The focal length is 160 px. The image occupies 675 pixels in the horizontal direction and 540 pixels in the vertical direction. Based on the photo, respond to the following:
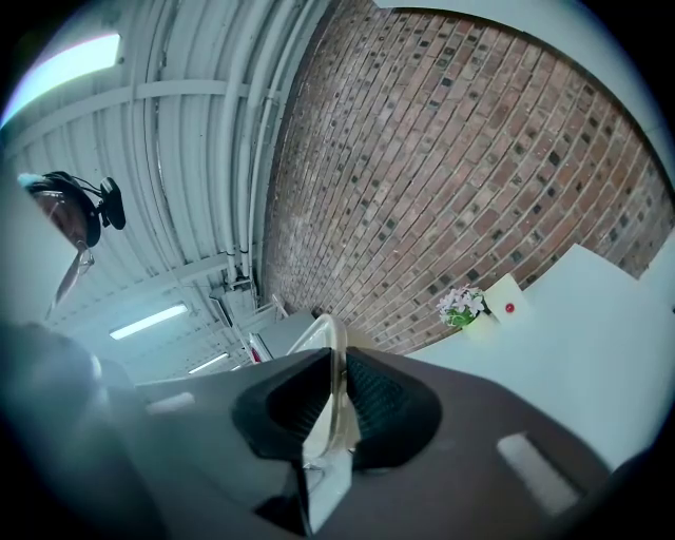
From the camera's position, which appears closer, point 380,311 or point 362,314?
point 380,311

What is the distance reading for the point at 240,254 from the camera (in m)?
1.780

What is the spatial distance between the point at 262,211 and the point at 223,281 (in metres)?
1.573

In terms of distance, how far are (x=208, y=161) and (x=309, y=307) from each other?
174.7 cm

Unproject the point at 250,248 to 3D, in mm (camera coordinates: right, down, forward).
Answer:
(-1035, -269, 1744)

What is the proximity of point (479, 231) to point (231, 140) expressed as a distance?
1.598m

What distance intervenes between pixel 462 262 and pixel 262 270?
2.393 meters

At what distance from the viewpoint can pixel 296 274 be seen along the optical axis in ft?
4.940

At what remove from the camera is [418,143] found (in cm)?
49.0

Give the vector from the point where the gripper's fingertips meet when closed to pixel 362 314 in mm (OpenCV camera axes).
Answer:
(172, 242, 937)

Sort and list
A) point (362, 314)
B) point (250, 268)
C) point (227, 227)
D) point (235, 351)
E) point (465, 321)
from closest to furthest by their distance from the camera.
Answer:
1. point (465, 321)
2. point (362, 314)
3. point (227, 227)
4. point (250, 268)
5. point (235, 351)

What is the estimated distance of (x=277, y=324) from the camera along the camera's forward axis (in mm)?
1226

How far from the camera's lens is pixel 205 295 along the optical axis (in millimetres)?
2266

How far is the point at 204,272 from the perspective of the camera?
5.699 feet

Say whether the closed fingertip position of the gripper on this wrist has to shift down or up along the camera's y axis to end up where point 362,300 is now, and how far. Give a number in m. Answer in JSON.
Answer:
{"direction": "down", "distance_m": 0.133}

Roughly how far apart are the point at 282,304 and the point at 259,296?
1017mm

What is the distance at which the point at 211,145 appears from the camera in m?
0.984

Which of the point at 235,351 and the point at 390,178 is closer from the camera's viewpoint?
the point at 390,178

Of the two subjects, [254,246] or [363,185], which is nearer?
[363,185]

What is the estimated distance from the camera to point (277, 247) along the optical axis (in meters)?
1.613

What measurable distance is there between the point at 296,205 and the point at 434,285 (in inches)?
41.92

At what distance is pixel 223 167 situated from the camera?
0.953 metres

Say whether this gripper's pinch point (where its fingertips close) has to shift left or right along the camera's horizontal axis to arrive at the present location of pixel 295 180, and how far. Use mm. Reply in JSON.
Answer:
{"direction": "left", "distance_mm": 305}

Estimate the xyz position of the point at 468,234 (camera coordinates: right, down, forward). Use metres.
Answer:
(0.490, -0.136, 0.490)

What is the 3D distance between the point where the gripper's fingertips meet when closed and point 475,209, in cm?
66.3

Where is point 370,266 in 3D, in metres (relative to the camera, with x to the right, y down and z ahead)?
(0.182, -0.026, 0.868)

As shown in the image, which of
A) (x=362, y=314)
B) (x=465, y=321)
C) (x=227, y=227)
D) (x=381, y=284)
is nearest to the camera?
(x=465, y=321)
